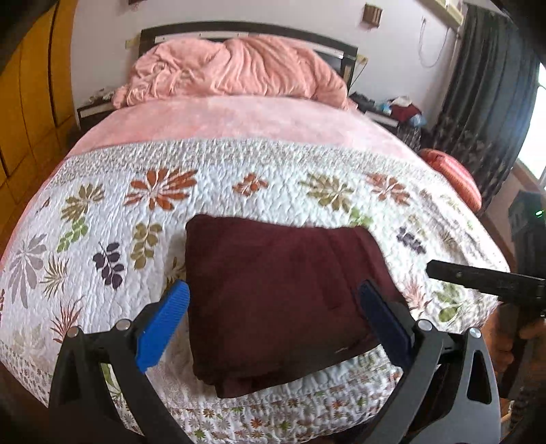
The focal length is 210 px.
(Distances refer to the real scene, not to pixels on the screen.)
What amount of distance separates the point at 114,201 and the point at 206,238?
270 mm

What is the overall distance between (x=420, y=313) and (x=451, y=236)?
30.0cm

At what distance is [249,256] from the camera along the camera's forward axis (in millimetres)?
250

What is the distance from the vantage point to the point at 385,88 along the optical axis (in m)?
1.713

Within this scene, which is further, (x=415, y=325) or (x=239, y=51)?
(x=239, y=51)

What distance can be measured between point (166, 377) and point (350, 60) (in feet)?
7.631

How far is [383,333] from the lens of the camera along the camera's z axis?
0.076m

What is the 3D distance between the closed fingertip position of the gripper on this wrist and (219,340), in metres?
0.105

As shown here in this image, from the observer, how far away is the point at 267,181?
1.510ft

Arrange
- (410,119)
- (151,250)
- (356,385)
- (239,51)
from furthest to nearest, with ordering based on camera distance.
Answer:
1. (410,119)
2. (239,51)
3. (151,250)
4. (356,385)

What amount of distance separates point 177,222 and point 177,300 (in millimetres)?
276

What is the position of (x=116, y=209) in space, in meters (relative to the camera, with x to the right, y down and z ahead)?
(-0.317, -0.030, 0.331)

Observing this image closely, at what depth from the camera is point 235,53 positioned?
940 millimetres

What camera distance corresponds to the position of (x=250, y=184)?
44.3cm

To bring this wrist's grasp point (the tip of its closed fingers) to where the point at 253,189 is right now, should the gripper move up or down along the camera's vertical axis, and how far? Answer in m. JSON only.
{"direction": "up", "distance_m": 0.107}

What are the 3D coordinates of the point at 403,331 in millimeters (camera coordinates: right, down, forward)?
(51, 42, 64)

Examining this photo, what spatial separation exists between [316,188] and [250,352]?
0.389m

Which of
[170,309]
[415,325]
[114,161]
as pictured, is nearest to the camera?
[415,325]

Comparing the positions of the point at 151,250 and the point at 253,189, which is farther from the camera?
the point at 253,189

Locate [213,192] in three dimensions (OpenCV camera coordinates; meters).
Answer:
(-0.125, -0.066, 0.411)

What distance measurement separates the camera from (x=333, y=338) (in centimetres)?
19.6

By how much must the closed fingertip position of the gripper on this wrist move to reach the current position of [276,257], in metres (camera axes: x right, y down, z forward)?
(0.003, 0.005, 0.126)

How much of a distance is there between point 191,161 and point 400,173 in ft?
2.258

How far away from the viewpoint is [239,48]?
3.128ft

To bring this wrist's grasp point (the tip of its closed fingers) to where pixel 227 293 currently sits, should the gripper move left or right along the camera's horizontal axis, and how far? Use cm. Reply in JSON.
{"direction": "left", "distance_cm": 5.1}

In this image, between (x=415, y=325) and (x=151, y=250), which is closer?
(x=415, y=325)

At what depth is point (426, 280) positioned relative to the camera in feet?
1.099
